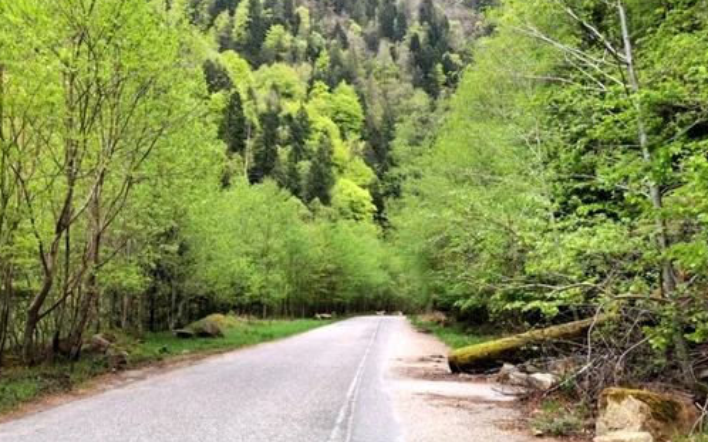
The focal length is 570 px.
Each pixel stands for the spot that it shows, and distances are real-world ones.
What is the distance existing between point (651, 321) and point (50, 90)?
44.0 feet

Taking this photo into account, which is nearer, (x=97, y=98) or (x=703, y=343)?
(x=703, y=343)

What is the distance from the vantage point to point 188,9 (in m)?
16.3

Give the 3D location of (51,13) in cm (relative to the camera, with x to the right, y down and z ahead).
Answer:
(-719, -493, 1274)

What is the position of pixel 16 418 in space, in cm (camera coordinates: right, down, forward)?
(-569, 333, 921)

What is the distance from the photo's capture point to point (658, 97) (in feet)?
24.3

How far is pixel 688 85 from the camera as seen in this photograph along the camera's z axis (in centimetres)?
833

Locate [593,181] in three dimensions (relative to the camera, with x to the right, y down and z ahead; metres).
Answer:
(4.55, -0.77, 11.26)

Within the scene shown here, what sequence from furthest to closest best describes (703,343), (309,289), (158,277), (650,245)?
(309,289) → (158,277) → (703,343) → (650,245)

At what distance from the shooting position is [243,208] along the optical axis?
120ft

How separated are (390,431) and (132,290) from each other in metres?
15.8

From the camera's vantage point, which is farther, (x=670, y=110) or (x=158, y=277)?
(x=158, y=277)

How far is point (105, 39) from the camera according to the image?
44.1ft

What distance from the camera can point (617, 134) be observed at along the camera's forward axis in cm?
846

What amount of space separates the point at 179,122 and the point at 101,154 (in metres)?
2.43

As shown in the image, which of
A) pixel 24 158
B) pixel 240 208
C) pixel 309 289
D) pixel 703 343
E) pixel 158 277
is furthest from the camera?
pixel 309 289

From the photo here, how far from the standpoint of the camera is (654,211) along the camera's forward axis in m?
7.08

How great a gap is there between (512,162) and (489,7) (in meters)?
5.41

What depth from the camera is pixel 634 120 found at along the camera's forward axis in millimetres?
8046

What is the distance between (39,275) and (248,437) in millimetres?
12607

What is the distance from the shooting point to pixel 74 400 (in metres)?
11.1

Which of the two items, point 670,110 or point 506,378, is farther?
point 506,378

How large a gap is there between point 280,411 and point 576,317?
945cm
